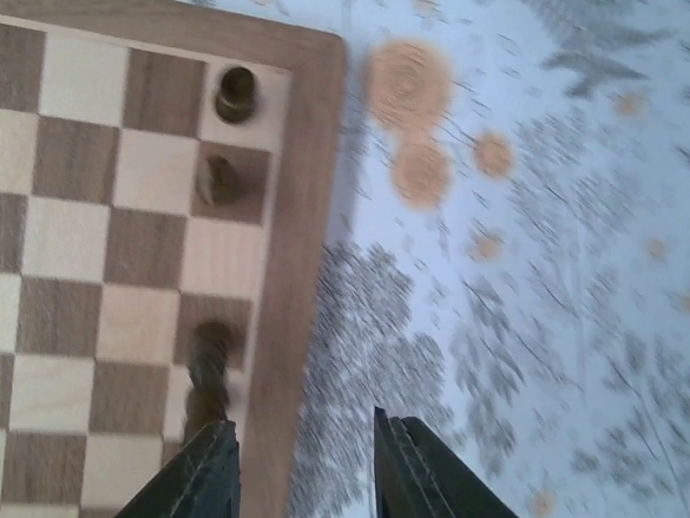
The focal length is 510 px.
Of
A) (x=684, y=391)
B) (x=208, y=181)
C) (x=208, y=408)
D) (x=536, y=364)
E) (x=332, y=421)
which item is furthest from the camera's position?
(x=684, y=391)

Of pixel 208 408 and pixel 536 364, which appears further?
pixel 536 364

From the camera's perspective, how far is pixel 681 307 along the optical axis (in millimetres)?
291

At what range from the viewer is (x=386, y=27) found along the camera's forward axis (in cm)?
24.0

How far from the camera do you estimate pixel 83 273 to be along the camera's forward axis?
190 millimetres

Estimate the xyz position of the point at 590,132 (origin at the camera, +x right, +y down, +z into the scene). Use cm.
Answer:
(12.5, -6.5, 27.0)

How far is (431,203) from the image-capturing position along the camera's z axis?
25.1 centimetres

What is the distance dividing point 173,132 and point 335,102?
67 millimetres

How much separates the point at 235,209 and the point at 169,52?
6.6 centimetres

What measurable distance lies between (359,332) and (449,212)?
0.073 metres

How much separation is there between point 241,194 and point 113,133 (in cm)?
5.4

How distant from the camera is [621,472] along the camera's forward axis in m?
0.289

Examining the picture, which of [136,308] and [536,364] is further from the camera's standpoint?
[536,364]

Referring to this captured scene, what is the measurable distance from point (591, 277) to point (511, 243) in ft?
0.166

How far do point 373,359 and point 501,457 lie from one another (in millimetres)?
90

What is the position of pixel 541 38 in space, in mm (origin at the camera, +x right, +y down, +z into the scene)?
(97, -109, 260)

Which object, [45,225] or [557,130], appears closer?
[45,225]

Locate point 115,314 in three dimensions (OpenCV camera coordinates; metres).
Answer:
(-0.092, 0.022, 0.194)

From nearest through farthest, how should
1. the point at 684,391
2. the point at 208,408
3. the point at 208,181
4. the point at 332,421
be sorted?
1. the point at 208,181
2. the point at 208,408
3. the point at 332,421
4. the point at 684,391

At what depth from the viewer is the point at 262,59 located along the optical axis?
20.2 centimetres

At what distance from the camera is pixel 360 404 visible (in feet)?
0.815

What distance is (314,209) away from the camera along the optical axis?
0.212m

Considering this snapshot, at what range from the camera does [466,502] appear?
63 mm
